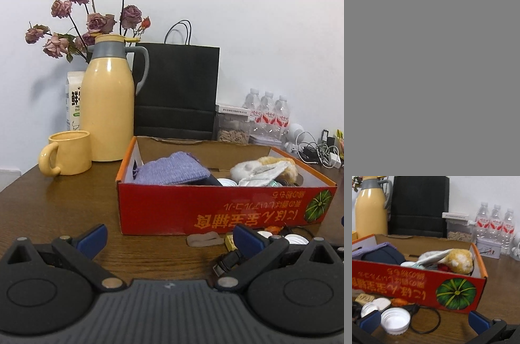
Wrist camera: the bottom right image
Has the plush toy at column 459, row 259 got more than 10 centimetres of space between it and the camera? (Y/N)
Y.

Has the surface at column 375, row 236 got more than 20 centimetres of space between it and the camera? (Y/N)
Y.

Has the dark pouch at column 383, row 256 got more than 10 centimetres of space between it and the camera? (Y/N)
Y.

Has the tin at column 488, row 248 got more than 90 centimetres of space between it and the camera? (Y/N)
N.

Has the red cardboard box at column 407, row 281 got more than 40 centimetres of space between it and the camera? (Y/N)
N.

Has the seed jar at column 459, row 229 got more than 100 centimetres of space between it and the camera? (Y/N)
N.

